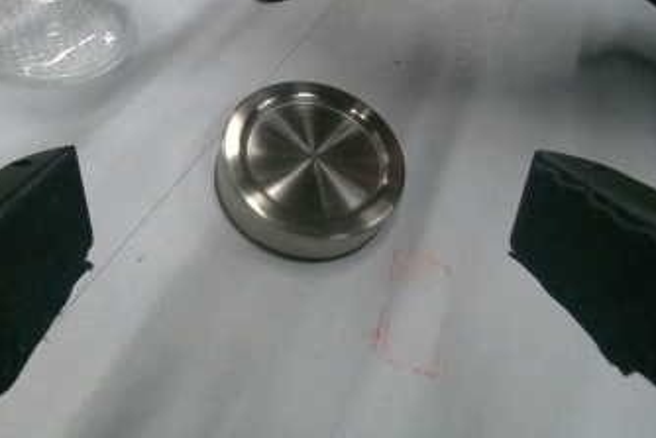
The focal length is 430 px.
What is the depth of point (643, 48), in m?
0.276
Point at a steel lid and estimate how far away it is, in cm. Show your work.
Location: (309, 169)
Opposite edges: (221, 148), (399, 195)
Size in the image = √((399 − 221)² + (195 − 148)²) = 184 px
True size ≈ 6.8 cm
Distance = focal length × true size ÷ size in the image = 430 × 6.8 ÷ 184 = 15.9 cm
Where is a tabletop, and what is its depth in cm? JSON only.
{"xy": [154, 360], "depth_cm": 13.3}
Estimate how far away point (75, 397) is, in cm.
12.4
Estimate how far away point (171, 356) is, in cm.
13.4
